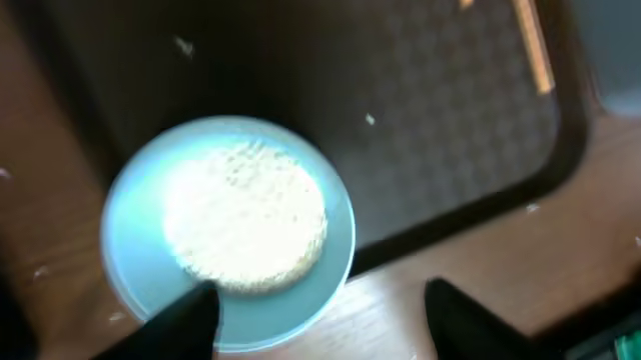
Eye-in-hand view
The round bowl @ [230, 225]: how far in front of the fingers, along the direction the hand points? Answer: 0.087 m
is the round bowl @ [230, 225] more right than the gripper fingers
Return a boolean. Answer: False
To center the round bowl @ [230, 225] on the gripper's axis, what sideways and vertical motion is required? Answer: Left by 0.053 m, down by 0.034 m
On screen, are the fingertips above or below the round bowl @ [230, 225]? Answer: Below
